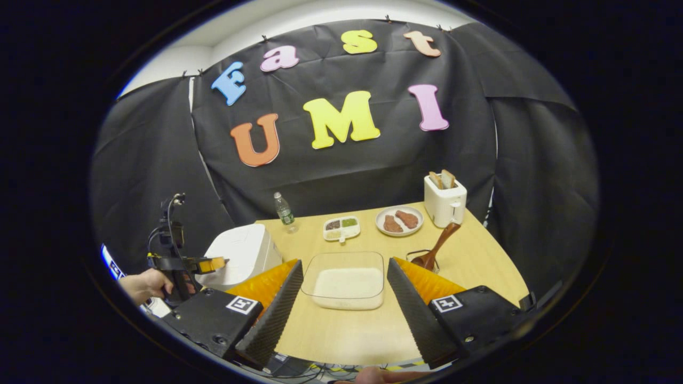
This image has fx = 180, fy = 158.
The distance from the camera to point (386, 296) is 38 centimeters.
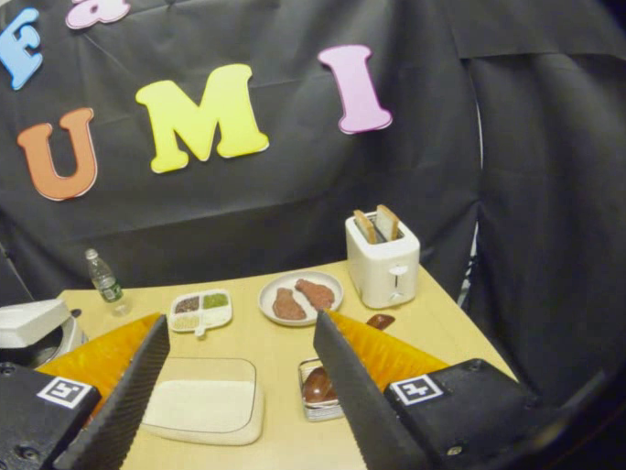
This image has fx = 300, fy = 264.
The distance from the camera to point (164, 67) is 64 centimeters.
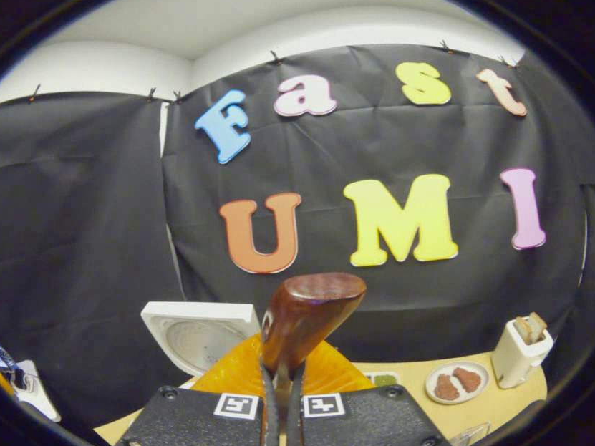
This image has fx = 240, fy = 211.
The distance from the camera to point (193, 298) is 87 centimeters.
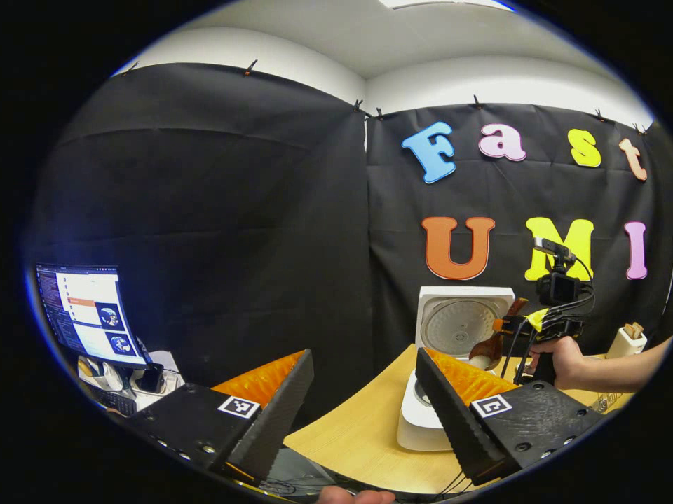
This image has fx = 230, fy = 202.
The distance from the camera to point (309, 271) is 77 centimeters.
